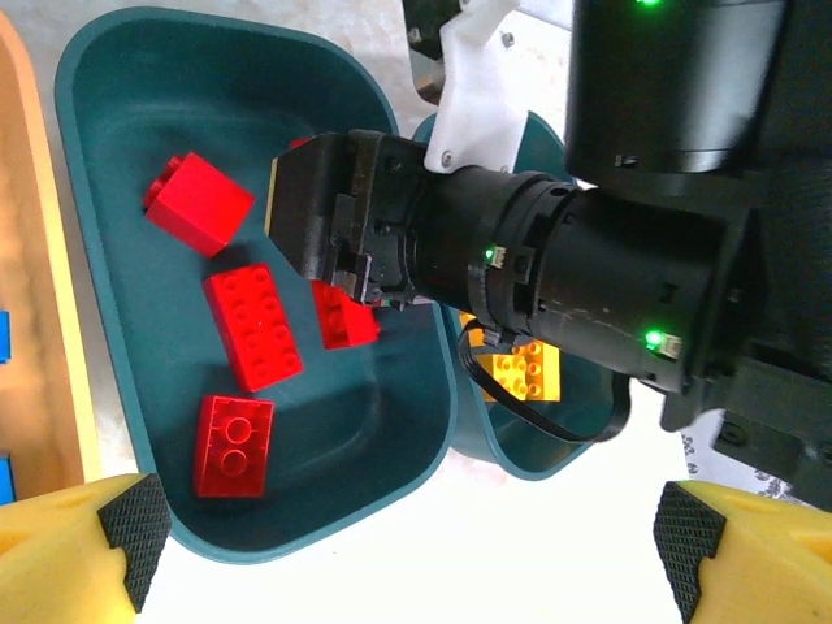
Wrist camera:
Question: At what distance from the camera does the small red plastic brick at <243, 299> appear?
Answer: 27.0 centimeters or so.

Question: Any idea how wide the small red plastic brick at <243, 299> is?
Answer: Just about 3.4 centimeters.

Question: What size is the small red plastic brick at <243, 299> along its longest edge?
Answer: I'd put the small red plastic brick at <243, 299> at 6.3 centimeters.

